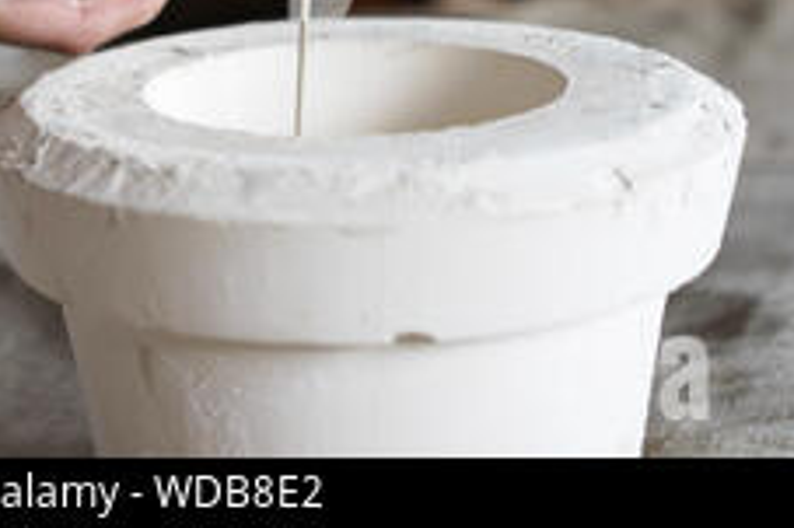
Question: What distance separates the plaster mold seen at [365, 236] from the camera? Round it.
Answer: Its depth is about 0.74 m.

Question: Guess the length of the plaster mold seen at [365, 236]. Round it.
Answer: Estimated 0.20 m.

